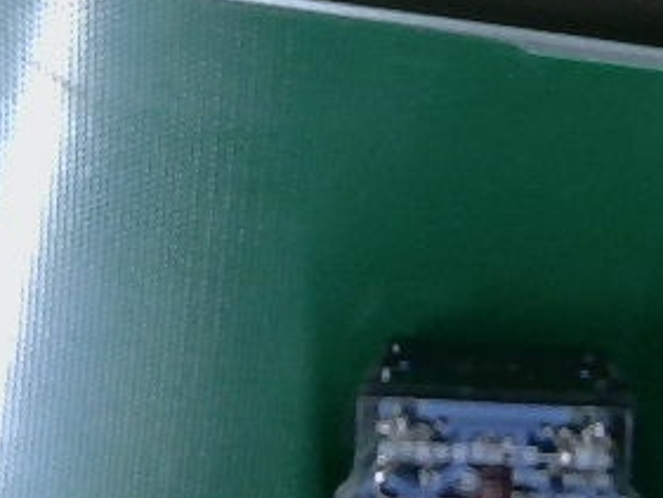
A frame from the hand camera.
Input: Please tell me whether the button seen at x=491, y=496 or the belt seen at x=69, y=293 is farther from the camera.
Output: the belt
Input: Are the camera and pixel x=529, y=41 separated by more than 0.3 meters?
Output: no
